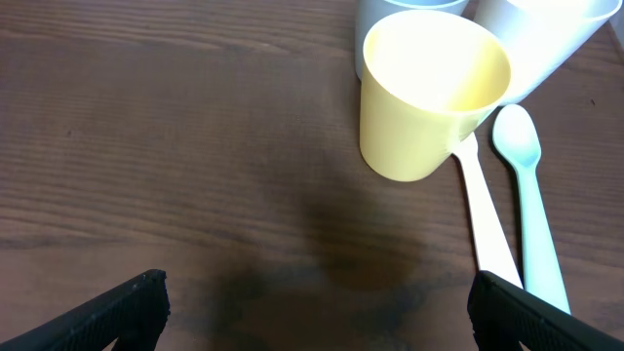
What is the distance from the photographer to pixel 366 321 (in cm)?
17.3

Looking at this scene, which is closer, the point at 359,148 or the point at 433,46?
the point at 433,46

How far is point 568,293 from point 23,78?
0.425 m

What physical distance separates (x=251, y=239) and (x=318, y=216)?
4.4 cm

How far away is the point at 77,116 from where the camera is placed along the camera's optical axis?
0.792ft

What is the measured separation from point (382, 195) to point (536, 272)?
99 millimetres

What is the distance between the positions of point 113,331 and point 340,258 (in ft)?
0.436

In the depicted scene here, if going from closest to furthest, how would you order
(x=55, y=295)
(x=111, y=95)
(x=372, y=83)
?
(x=372, y=83) → (x=55, y=295) → (x=111, y=95)

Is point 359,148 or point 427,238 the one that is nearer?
point 427,238

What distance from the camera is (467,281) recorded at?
18.5 centimetres

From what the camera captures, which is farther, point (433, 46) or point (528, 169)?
point (528, 169)

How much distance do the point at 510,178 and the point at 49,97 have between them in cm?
35.7

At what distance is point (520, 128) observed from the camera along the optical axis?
233 millimetres

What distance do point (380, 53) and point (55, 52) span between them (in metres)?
0.287

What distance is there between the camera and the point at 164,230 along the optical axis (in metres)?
0.197

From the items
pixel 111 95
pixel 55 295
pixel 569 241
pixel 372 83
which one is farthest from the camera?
pixel 111 95

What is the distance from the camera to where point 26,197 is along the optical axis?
0.678 feet

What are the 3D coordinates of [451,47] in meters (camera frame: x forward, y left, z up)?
(0.185, -0.081, 0.076)

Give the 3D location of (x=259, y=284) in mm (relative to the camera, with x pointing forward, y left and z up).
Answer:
(182, 31, -62)

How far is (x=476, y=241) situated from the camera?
0.635ft

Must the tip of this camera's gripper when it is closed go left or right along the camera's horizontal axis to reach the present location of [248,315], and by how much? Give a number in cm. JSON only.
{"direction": "left", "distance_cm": 3.5}

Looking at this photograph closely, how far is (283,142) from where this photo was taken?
0.763 ft

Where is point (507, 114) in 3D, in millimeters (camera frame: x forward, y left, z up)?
(238, -147, 47)

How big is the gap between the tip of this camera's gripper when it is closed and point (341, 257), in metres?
0.098

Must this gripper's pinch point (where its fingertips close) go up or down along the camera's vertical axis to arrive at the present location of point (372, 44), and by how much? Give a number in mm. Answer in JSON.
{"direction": "up", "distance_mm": 105}

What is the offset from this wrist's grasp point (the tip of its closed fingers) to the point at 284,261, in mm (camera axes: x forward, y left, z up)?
(94, 17, -17)

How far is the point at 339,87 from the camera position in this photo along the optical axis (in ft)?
0.859
